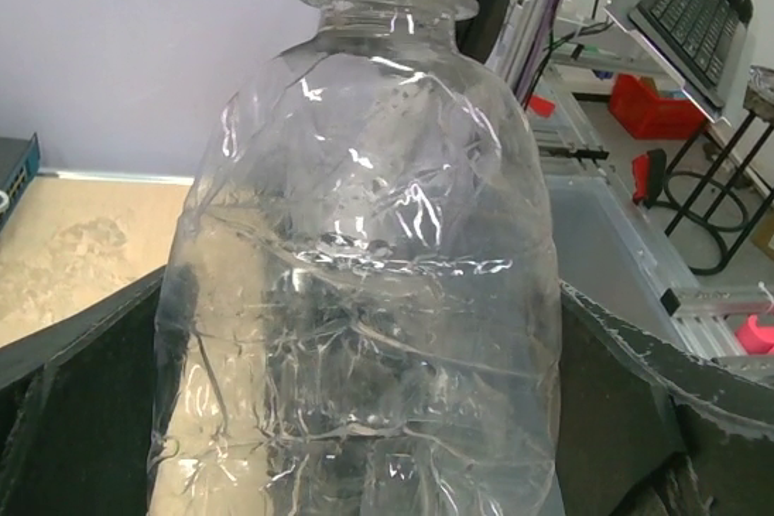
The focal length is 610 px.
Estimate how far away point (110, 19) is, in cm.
72.2
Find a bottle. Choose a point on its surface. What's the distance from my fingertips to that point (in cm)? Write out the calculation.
Where the fingertips would meet: pixel (361, 280), depth ~ 14.8 cm
Bottle: pixel (356, 318), depth ~ 9.9 cm
Ahead = object depth - fingertip depth = 9.9 - 14.8 = -4.9 cm
Right of the fingertips ~ 0.2 cm
Down from the fingertips ~ -0.2 cm
Total distance = sqrt(ahead**2 + right**2 + down**2) = sqrt((-4.9)**2 + 0.2**2 + (-0.2)**2) = 4.9 cm
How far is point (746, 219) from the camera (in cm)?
239.6
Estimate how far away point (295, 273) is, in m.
0.100
